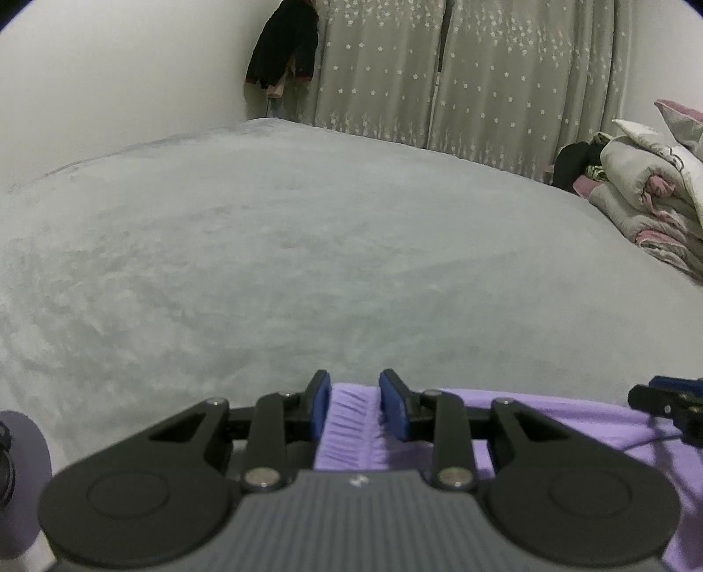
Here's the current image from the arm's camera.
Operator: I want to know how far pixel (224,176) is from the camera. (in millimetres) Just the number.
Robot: 462
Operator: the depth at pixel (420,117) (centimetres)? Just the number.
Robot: 202.4
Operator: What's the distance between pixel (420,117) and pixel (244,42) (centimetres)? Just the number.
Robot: 140.1
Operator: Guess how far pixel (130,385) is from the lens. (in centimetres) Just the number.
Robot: 13.4
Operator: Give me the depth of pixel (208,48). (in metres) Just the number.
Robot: 1.421
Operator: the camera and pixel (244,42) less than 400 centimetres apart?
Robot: yes
